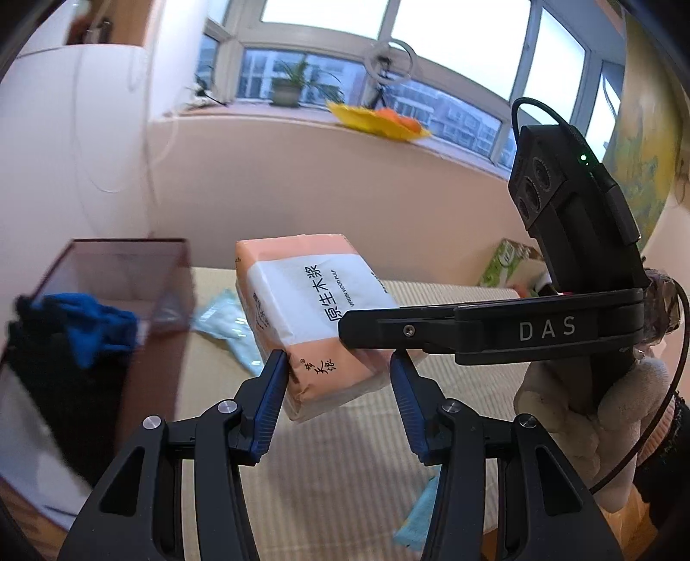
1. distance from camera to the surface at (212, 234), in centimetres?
Depth: 65.9 cm.
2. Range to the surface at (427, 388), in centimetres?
I'd estimate 8.5 cm.
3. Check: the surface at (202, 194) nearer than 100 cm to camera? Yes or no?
yes
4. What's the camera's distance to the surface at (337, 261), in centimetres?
Its depth is about 15.4 cm.
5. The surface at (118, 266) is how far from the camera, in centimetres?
Looks like 25.8 cm.
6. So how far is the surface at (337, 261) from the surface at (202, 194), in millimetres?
~598 mm
